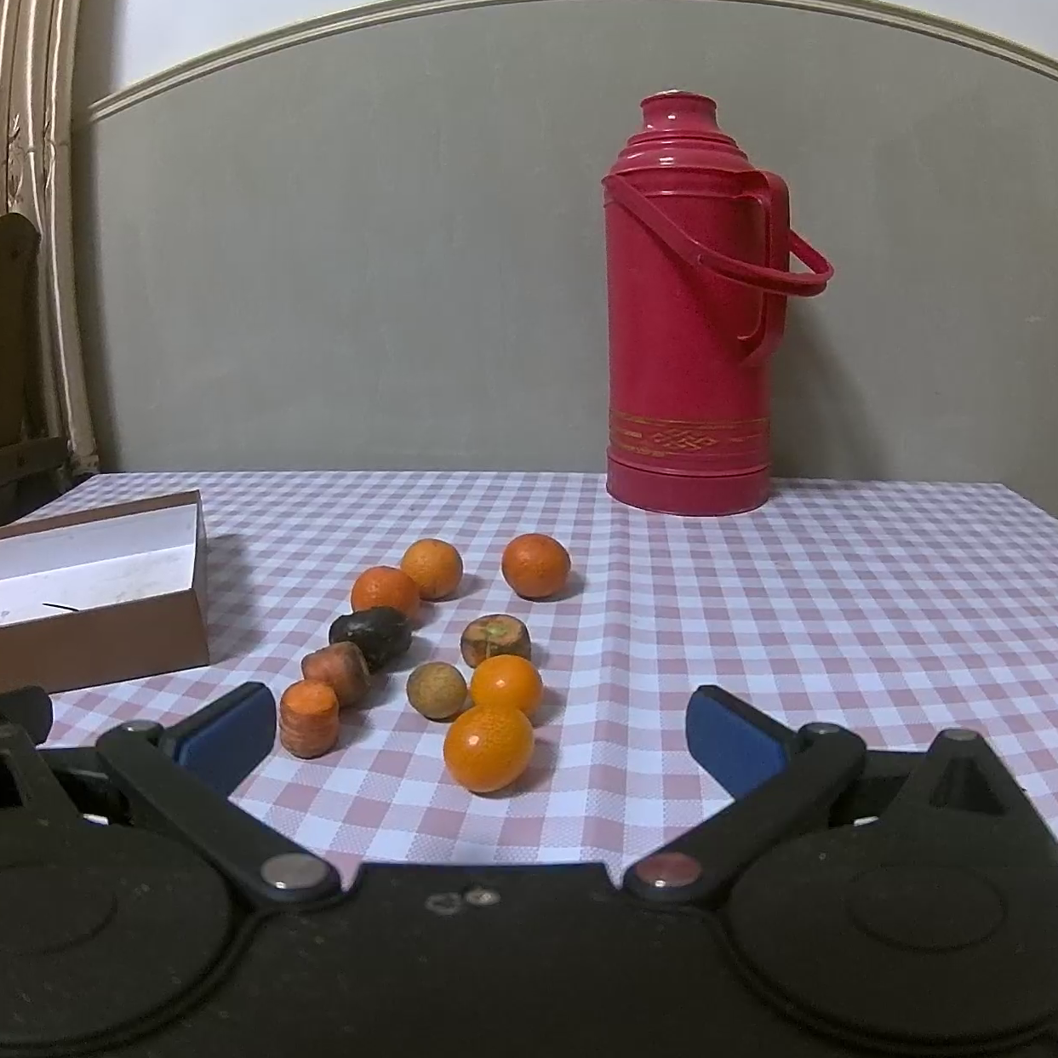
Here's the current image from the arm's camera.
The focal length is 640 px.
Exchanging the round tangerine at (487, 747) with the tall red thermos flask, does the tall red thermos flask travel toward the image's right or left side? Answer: left
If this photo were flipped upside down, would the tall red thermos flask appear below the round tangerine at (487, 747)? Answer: yes
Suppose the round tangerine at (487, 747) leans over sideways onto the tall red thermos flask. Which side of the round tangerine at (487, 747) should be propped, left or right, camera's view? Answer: right
